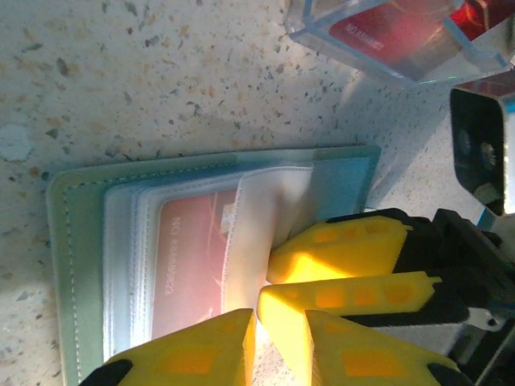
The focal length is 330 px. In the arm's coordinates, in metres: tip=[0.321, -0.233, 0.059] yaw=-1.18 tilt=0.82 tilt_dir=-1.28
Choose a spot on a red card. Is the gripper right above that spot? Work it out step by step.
Red card: at (193, 266)
Spot straight below the gripper: (205, 269)
Error right in the image ≈ -0.004 m
Error up in the image ≈ 0.004 m
Image right, in the arm's axes = (cos(yaw), sin(yaw)) = (cos(-1.18), sin(-1.18)) = (0.381, -0.925)
Image up, in the arm's axes = (-sin(yaw), cos(yaw)) = (0.925, 0.381)
Move = error right × image right + error up × image up = -0.004 × (0.381, -0.925) + 0.004 × (0.925, 0.381) = (0.002, 0.005) m
New position = tip + move = (0.321, -0.233) + (0.002, 0.005) = (0.323, -0.228) m
Distance to move = √(0.002² + 0.005²) = 0.005 m
Lined up (within 0.02 m)? 0.005 < 0.02, so yes
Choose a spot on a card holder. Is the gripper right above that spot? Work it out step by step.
Card holder: at (82, 256)
Spot straight below the gripper: (205, 269)
Error right in the image ≈ -0.031 m
Error up in the image ≈ 0.017 m
Image right, in the arm's axes = (cos(yaw), sin(yaw)) = (cos(-1.18), sin(-1.18)) = (0.381, -0.925)
Image up, in the arm's axes = (-sin(yaw), cos(yaw)) = (0.925, 0.381)
Move = error right × image right + error up × image up = -0.031 × (0.381, -0.925) + 0.017 × (0.925, 0.381) = (0.004, 0.035) m
New position = tip + move = (0.321, -0.233) + (0.004, 0.035) = (0.325, -0.198) m
Distance to move = √(0.004² + 0.035²) = 0.035 m
Lined up (within 0.02 m)? 0.035 ≥ 0.02, so no
